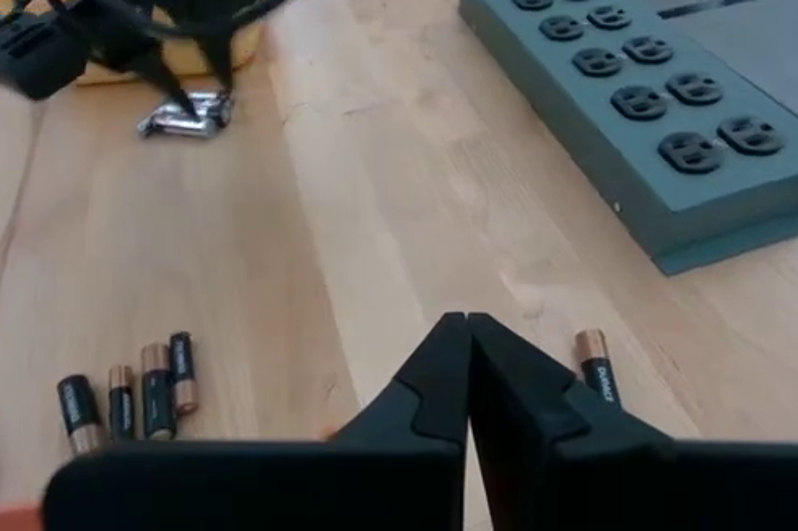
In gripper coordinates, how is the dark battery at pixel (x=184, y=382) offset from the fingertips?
5.0 inches left; 4.0 inches down; 4.8 inches forward
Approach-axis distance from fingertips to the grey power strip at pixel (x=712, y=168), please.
approx. 6.9 inches
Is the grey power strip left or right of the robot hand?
right
